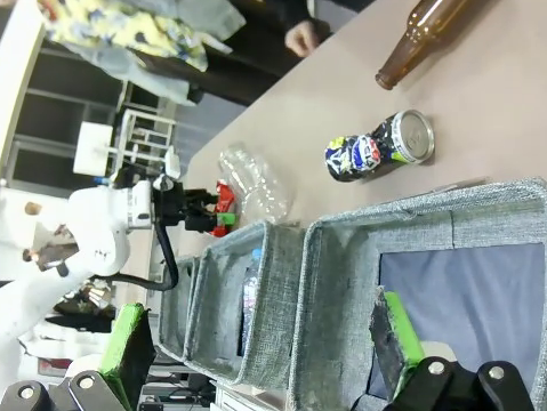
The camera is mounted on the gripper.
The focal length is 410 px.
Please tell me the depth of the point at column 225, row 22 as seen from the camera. The point at column 225, row 22 sits about 112.5 cm away.
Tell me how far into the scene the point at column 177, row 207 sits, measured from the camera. That's 82.3 cm.
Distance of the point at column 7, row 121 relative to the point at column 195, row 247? It comes to 502.3 cm.
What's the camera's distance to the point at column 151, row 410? Estimated at 193.6 cm.
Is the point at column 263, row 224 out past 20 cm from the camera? Yep
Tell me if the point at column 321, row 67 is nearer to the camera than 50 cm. Nope
